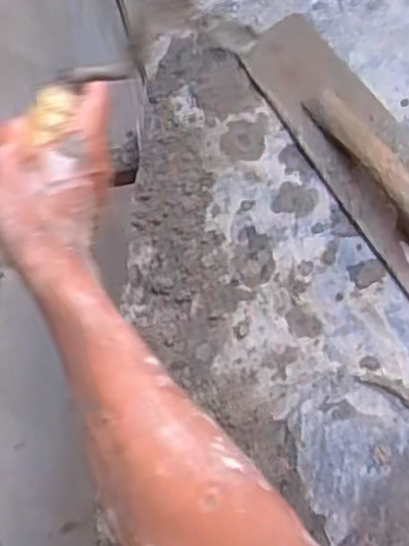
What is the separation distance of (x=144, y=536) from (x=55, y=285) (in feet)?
0.48

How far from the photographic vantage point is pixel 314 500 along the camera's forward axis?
0.69 metres

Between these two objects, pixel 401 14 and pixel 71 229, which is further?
pixel 401 14

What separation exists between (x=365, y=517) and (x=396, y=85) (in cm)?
49.2

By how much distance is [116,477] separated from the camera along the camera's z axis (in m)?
0.41

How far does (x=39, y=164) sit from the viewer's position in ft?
1.48

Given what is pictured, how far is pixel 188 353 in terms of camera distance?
2.581 ft

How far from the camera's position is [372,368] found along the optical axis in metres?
0.72

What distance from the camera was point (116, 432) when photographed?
40.5cm

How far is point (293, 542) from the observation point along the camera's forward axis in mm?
368

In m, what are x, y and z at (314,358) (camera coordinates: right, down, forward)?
(0.115, 0.086, 0.738)

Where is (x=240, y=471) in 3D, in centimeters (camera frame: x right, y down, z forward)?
(2.1, 10.5, 39.5)

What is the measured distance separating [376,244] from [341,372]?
0.14 m

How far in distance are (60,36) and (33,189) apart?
0.79 metres

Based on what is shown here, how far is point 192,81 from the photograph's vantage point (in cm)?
92.4

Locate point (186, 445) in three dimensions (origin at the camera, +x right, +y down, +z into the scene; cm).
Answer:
(-0.7, 9.1, 39.7)

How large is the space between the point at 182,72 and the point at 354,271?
0.37 meters

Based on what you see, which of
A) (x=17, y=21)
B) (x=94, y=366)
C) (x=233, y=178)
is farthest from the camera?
(x=17, y=21)

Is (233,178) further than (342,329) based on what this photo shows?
Yes

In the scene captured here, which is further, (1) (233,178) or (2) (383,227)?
(1) (233,178)

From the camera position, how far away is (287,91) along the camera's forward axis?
0.85 m

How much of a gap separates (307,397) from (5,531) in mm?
424

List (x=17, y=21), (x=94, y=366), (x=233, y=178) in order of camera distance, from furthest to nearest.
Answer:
(x=17, y=21) → (x=233, y=178) → (x=94, y=366)
